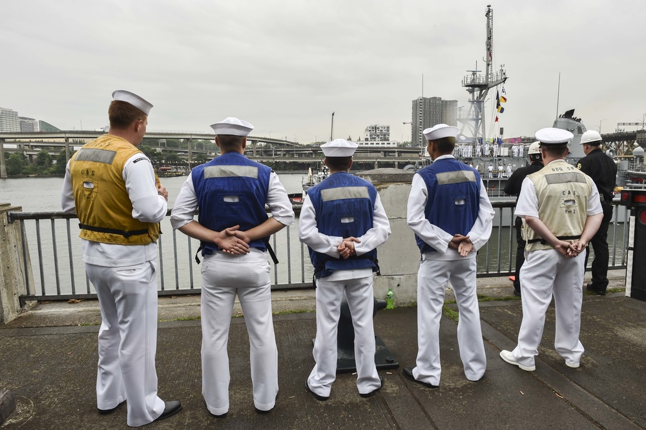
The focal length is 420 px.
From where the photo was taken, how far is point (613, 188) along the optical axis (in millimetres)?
5215

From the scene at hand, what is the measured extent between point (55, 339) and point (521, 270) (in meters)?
4.29

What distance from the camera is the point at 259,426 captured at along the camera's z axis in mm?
2664

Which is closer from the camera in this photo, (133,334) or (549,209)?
(133,334)

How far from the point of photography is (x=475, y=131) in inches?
1428

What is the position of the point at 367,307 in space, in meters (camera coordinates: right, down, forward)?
(0.33, 0.67, 3.05)

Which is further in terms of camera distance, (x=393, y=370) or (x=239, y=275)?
(x=393, y=370)

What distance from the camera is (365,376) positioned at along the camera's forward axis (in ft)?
9.95

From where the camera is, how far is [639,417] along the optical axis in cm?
275

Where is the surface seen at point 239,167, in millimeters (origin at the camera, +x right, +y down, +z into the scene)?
(-534, -305, 2705)

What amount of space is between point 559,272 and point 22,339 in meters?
4.88

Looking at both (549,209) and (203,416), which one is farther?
(549,209)

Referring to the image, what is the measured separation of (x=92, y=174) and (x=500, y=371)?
3.32 metres

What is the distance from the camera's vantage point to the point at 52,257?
16.5 m

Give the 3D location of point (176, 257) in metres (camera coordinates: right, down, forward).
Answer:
(-1.86, 0.54, 5.32)

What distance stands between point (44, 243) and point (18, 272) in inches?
660

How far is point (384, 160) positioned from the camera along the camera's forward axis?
6481cm

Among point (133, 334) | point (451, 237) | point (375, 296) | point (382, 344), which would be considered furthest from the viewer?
point (375, 296)

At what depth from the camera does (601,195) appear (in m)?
5.23

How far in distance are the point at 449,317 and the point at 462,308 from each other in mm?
1361

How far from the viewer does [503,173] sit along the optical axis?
92.6 feet

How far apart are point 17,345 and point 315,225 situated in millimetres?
3075

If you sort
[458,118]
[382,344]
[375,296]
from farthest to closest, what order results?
[458,118] → [375,296] → [382,344]
